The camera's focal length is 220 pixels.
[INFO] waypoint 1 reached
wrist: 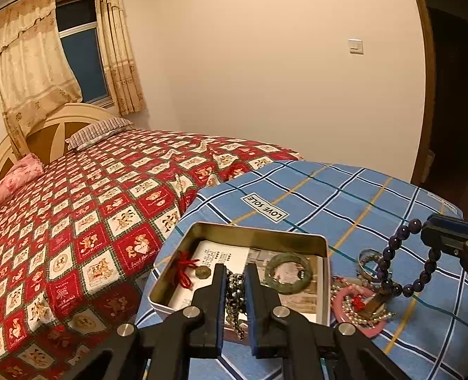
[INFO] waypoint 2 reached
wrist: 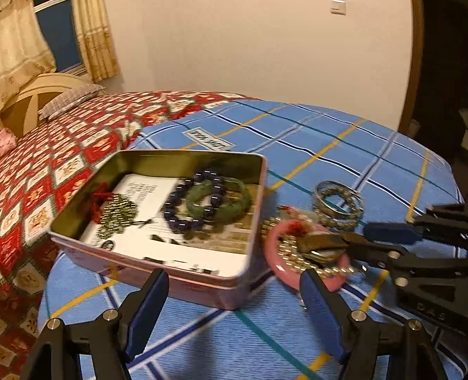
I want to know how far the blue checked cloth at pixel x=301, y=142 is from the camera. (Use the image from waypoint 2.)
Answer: 33.3 cm
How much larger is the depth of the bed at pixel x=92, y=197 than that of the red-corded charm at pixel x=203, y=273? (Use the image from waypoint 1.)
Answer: 31.3 cm
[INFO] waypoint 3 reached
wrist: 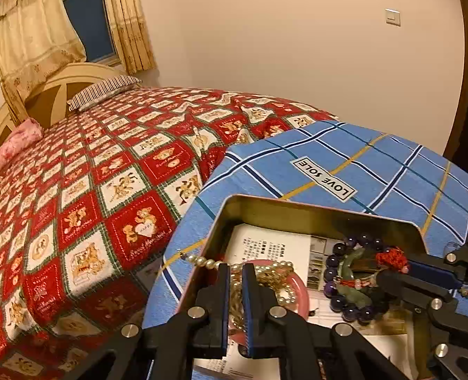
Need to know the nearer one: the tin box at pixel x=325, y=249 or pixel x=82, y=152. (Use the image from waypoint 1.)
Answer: The tin box at pixel x=325, y=249
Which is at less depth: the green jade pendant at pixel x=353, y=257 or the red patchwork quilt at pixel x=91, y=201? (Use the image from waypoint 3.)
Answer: The green jade pendant
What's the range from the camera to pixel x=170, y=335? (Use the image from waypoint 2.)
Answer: 12.3 cm
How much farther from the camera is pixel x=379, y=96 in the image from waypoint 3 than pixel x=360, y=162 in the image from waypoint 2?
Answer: 69.2 cm
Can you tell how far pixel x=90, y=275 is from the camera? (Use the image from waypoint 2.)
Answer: 16.2 cm
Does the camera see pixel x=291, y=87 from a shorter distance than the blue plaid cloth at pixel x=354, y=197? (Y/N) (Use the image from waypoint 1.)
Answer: N
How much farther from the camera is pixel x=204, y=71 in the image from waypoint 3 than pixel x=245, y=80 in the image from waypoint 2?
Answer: 49.1 cm
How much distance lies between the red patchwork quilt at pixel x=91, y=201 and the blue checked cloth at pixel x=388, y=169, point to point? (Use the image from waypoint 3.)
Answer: 49.5 cm
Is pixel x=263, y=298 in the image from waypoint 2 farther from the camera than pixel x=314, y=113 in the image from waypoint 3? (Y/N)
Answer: N
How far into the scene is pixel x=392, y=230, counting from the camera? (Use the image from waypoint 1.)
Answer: 30.4 cm
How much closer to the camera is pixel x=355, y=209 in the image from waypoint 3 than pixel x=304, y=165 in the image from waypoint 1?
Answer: 29.3 cm
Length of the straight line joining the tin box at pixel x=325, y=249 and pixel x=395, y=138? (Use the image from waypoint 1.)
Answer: 121.2 cm
